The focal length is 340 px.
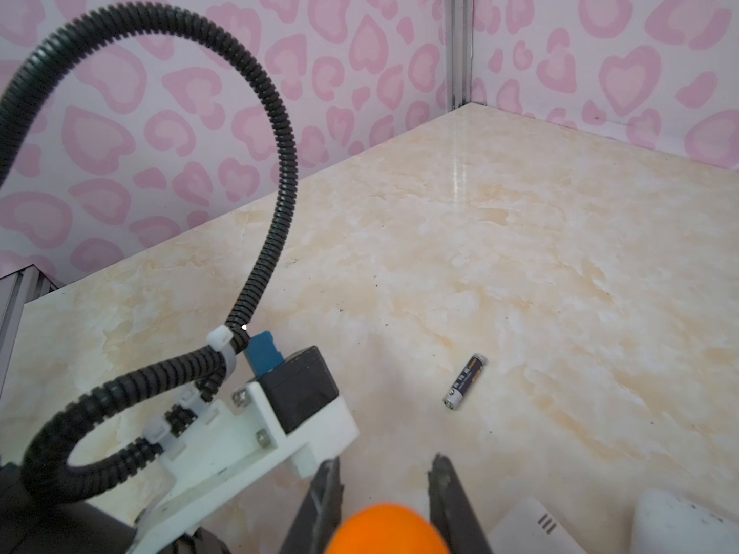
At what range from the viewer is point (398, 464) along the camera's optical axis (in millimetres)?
212

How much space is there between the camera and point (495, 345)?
0.259m

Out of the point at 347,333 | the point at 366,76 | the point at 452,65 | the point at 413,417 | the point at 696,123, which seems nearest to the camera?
the point at 413,417

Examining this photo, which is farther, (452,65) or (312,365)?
(452,65)

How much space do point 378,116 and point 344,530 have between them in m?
0.651

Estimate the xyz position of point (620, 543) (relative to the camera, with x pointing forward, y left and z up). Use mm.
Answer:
(165, -126, -125)

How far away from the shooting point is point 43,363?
1.096 feet

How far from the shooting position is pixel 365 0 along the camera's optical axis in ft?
1.740

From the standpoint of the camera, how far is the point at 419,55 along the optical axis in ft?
2.019

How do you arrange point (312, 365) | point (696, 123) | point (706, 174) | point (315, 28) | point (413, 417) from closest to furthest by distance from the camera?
point (312, 365)
point (413, 417)
point (706, 174)
point (696, 123)
point (315, 28)

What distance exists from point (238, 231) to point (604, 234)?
0.410 meters

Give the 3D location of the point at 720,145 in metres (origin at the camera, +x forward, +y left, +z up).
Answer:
(0.384, -0.403, 0.141)

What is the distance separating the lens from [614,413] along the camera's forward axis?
208 millimetres

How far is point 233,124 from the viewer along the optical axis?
0.519m

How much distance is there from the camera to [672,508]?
0.158m

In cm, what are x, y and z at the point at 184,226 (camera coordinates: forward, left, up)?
(54.8, 28.8, 7.4)

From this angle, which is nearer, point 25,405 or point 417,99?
point 25,405

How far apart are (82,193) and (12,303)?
0.484 feet

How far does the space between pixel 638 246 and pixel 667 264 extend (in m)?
0.028

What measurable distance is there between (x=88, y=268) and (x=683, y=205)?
73.6cm

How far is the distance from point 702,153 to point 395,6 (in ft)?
1.546

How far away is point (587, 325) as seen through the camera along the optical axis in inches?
10.06

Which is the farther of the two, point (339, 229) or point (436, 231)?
point (339, 229)
